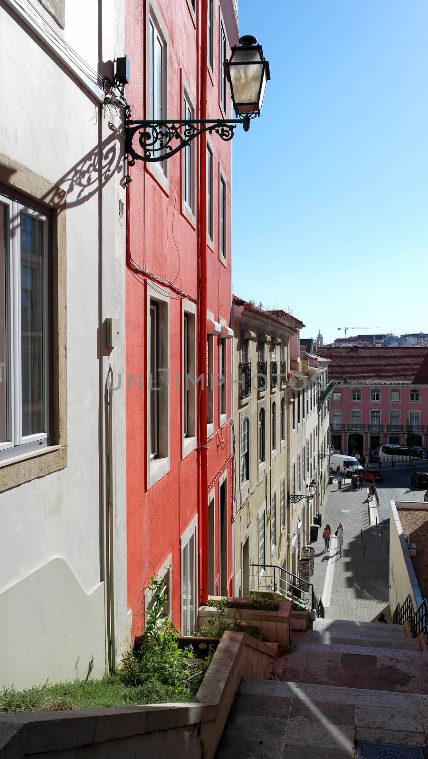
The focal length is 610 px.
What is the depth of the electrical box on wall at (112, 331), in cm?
473.0
